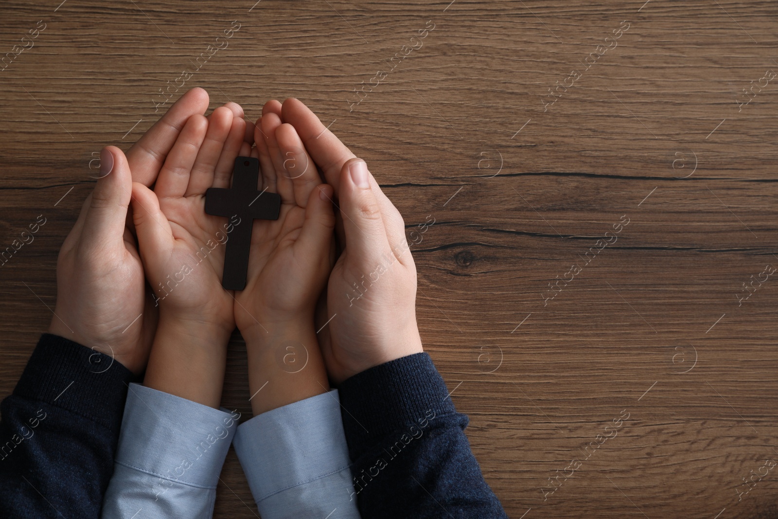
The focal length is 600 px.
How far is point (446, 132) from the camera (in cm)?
43.8
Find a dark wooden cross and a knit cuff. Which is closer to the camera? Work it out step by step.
Dark wooden cross: pixel (246, 212), depth: about 42.6 cm
Knit cuff: pixel (76, 380), depth: about 38.6 cm
Depths: 38.6 < 42.6
Closer: knit cuff
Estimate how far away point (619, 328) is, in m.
0.433
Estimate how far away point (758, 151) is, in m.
0.447
